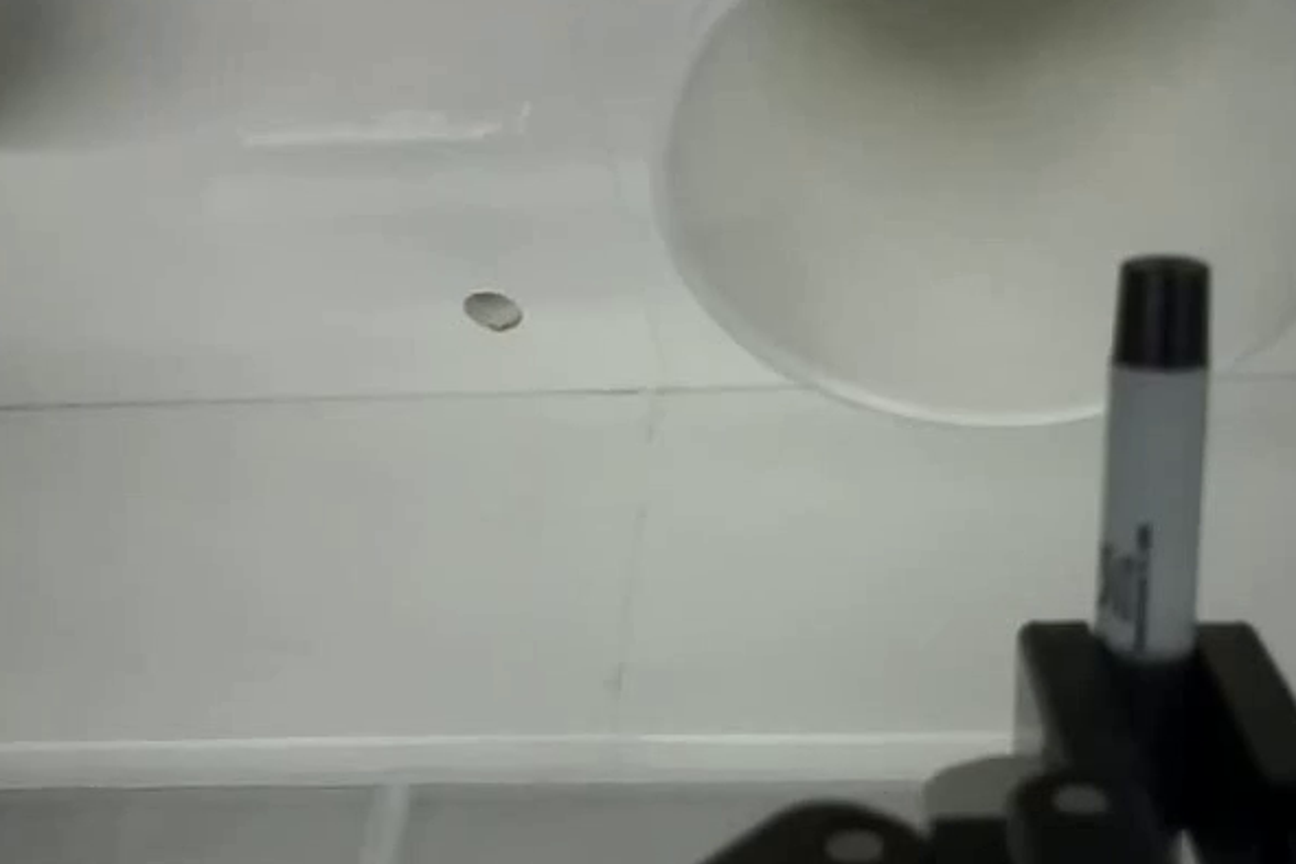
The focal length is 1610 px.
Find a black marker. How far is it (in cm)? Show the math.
Position in the image: (1154, 481)
Opposite edges: (1143, 666), (1166, 255)
Apparent size = √((1166 − 1143)² + (666 − 255)²) = 412 px
Actual size ≈ 3.9 cm
Distance from the camera = focal length × actual size / apparent size = 1610 × 3.9 / 412 = 15.2 cm
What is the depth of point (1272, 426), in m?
0.415
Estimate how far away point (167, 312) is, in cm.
41.2
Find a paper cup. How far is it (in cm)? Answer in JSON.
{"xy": [1016, 163], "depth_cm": 25.0}
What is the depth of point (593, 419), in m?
0.429
